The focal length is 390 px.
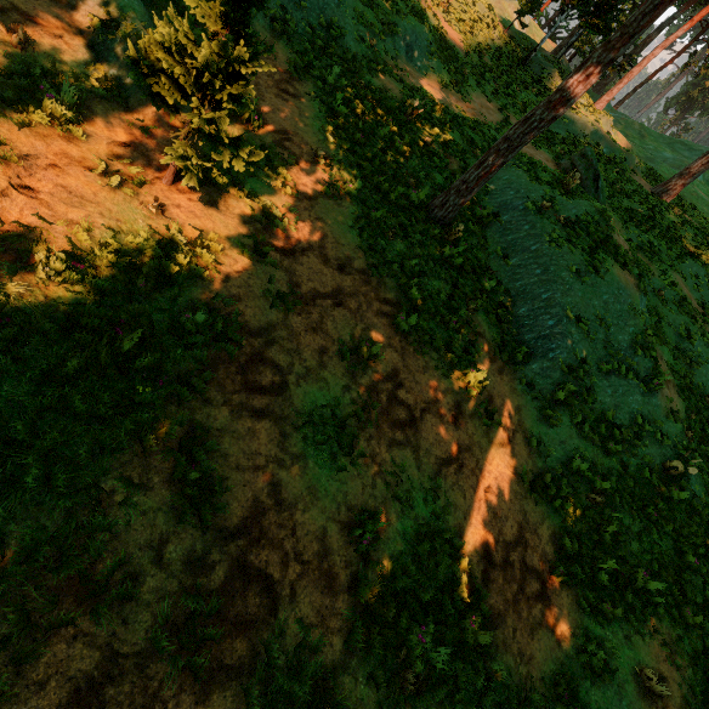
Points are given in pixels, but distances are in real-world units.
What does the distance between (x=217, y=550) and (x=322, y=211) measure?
7.30 metres

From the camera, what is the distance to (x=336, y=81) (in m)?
12.0

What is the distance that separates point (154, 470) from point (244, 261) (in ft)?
12.7

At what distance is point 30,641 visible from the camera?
338 centimetres

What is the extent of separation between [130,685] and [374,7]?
2017 cm

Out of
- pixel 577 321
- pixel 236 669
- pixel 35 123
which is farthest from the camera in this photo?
pixel 577 321

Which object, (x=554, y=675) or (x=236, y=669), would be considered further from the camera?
(x=554, y=675)

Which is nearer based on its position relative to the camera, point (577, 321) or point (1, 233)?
point (1, 233)

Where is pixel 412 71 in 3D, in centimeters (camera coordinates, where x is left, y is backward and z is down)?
(-239, -1590, -1188)

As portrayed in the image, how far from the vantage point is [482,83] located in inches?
817

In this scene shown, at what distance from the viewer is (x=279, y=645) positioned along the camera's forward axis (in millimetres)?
4764

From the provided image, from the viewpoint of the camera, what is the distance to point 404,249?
1048cm

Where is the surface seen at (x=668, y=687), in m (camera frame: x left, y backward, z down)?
(-6.13, -8.06, 6.50)

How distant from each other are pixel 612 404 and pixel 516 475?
446cm

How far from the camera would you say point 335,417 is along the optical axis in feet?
22.2

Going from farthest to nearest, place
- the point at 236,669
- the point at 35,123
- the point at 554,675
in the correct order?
the point at 554,675, the point at 35,123, the point at 236,669

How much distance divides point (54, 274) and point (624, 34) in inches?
455

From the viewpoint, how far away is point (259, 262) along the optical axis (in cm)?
712

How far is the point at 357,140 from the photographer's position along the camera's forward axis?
11.2 metres

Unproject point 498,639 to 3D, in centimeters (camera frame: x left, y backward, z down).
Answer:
(-244, -691, 485)

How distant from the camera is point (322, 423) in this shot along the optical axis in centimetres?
654

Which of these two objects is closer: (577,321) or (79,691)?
(79,691)

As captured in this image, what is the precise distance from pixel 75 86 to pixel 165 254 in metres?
3.35
